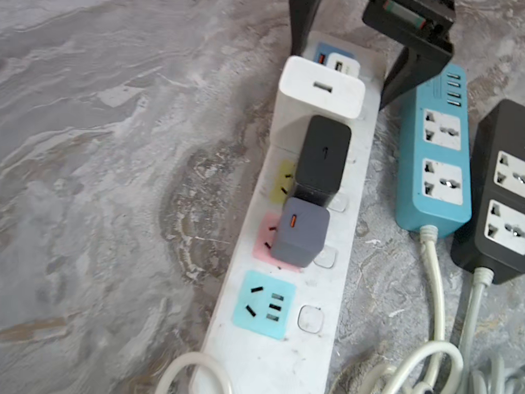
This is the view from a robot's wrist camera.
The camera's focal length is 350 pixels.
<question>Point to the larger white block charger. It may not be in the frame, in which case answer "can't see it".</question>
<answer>(321, 94)</answer>
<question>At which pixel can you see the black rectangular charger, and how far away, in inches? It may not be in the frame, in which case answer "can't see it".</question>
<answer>(321, 156), 8.4 inches</answer>
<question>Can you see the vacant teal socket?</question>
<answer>Yes.</answer>
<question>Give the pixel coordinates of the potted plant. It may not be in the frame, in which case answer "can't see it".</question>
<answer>can't see it</answer>
